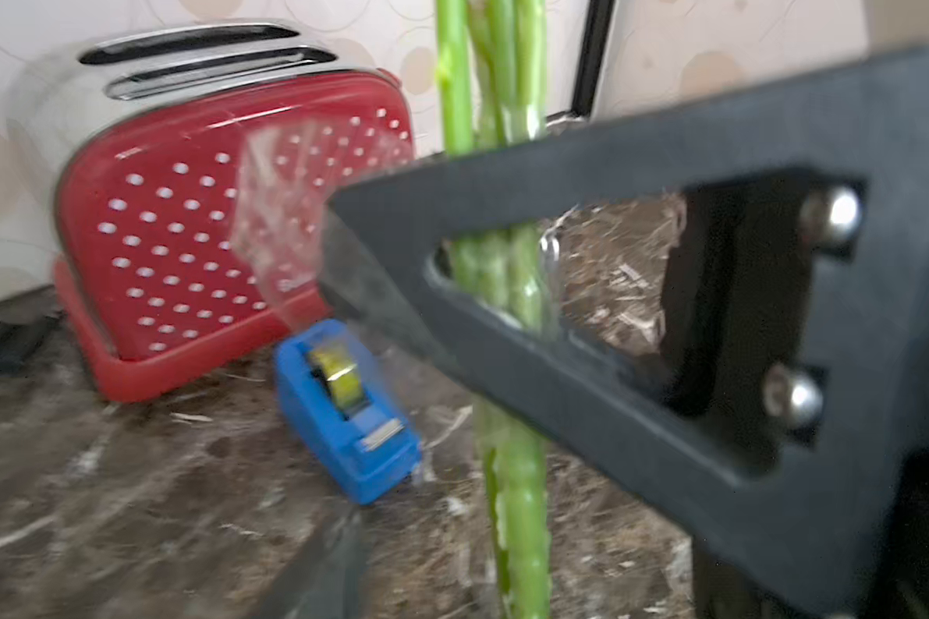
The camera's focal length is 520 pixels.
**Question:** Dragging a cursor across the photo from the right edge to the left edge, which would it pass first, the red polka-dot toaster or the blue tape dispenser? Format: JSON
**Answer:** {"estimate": "the blue tape dispenser"}

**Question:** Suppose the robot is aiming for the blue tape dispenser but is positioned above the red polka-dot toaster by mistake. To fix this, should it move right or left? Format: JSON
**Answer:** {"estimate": "right"}

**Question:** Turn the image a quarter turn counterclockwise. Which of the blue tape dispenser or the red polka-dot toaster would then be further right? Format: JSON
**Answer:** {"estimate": "the blue tape dispenser"}

